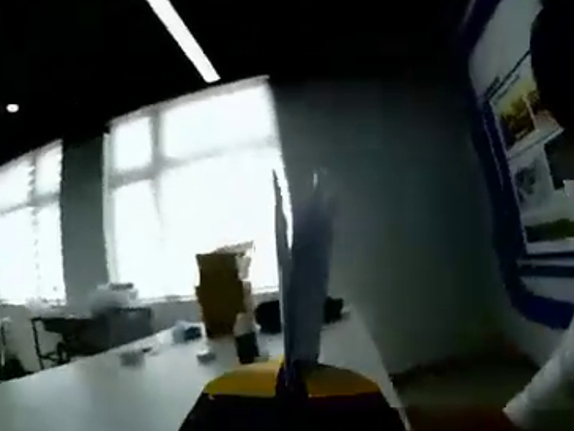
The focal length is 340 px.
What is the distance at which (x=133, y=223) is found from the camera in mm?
2797

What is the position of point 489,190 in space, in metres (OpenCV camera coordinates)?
(1.534, -0.181, 2.177)

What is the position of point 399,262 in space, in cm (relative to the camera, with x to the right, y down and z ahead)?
(85.5, 36.1, 240.9)

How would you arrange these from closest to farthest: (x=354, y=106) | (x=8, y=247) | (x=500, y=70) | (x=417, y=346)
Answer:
(x=500, y=70), (x=417, y=346), (x=354, y=106), (x=8, y=247)

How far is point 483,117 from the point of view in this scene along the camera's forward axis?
2050 mm

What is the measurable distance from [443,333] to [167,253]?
7.733 feet

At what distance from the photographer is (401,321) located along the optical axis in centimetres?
234.7

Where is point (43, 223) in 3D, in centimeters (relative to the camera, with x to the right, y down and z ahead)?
(-270.5, 10.8, 296.9)

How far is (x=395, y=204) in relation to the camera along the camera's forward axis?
2471 millimetres

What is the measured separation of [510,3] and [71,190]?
157.22 inches

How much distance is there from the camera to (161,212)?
2.755 meters

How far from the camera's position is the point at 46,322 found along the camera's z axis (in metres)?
2.316

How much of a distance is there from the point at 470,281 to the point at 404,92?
164.9 centimetres

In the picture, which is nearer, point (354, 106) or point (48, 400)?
point (48, 400)

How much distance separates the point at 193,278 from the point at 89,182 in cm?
149.6

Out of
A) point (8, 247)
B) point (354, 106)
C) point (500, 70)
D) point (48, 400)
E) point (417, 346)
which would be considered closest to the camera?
point (48, 400)

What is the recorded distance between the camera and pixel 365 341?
1100 millimetres

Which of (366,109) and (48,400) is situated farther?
(366,109)

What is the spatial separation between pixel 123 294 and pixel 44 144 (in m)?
2.279

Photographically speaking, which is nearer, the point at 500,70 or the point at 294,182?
the point at 500,70

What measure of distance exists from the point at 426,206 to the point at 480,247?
561mm

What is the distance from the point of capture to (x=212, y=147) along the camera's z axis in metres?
2.783

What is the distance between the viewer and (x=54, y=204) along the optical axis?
9.761 feet
